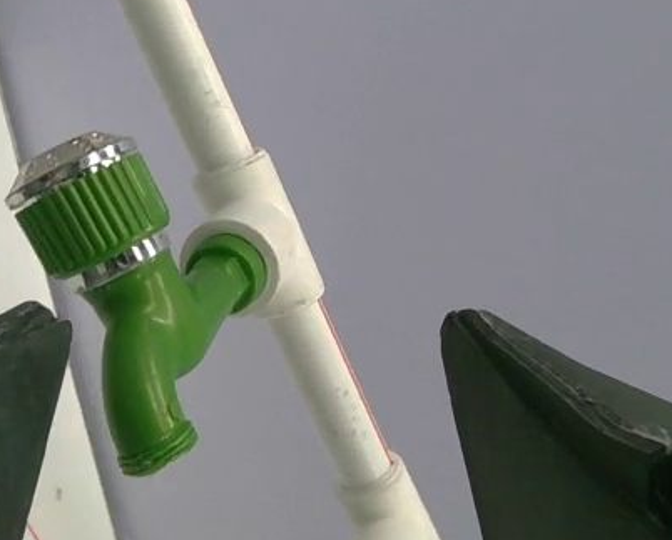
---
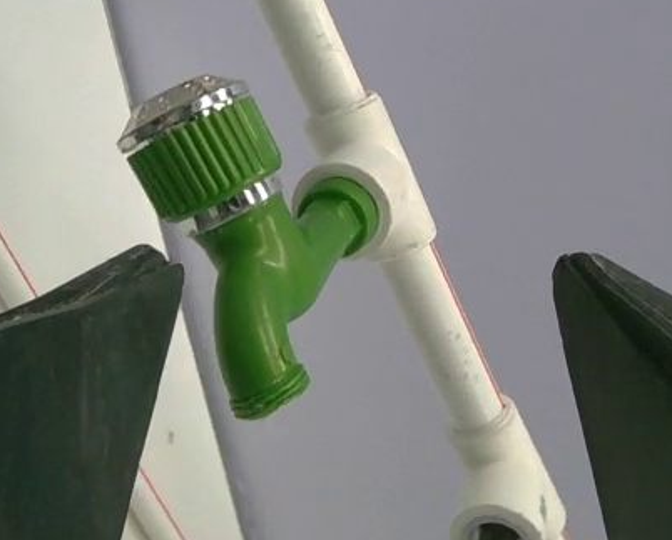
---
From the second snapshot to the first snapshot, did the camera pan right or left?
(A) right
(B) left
(A) right
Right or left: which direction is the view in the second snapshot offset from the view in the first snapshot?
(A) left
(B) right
(A) left
